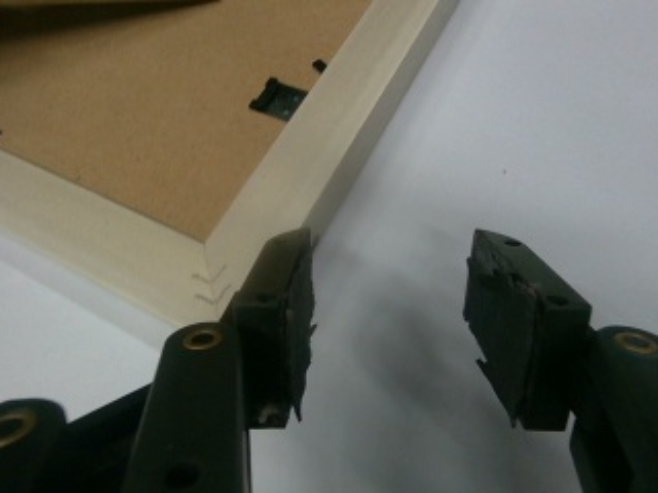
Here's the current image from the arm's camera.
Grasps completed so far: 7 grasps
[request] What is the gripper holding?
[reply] The gripper isn't holding anything; its jaws are open with nothing between them.
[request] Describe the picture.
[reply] A black two-fingered gripper with worn pads is open over a white surface, beside the corner of a pale wooden frame with a brown backing board.
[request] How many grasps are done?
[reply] So far, 7 grasps have been completed.
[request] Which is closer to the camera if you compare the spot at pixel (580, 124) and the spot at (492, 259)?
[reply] The spot at (492, 259)
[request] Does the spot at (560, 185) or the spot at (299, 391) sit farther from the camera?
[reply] The spot at (560, 185)
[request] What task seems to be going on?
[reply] Handling a wooden frame
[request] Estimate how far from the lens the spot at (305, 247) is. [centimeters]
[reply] 9.2 centimetres
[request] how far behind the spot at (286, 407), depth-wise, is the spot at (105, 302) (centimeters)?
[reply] 7.1 centimetres
